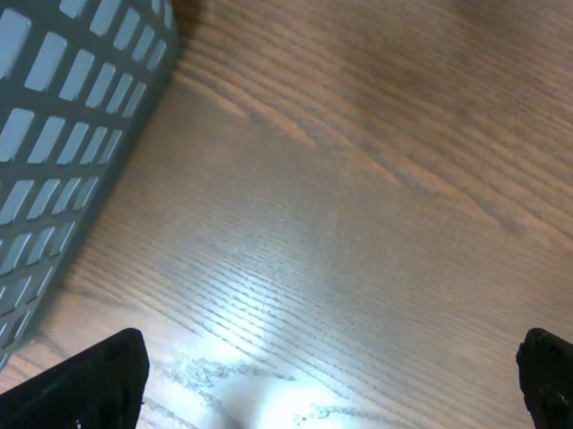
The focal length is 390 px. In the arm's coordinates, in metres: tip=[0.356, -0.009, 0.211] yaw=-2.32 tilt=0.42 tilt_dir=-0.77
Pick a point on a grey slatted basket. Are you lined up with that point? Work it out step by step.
Grey slatted basket: at (59, 64)
Where the gripper would land: (324, 247)
Error right in the image ≈ -0.124 m
Error up in the image ≈ 0.099 m
Image right, in the arm's axes = (cos(yaw), sin(yaw)) = (cos(-2.32), sin(-2.32)) = (-0.681, -0.732)
Image up, in the arm's axes = (-sin(yaw), cos(yaw)) = (0.732, -0.681)
Move = error right × image right + error up × image up = -0.124 × (-0.681, -0.732) + 0.099 × (0.732, -0.681) = (0.157, 0.023) m
Target = tip + move = (0.356, -0.009) + (0.157, 0.023) = (0.513, 0.014) m
Length of the move = √(0.157² + 0.023²) = 0.159 m
Lined up (within 0.02 m)? 0.159 ≥ 0.02, so no
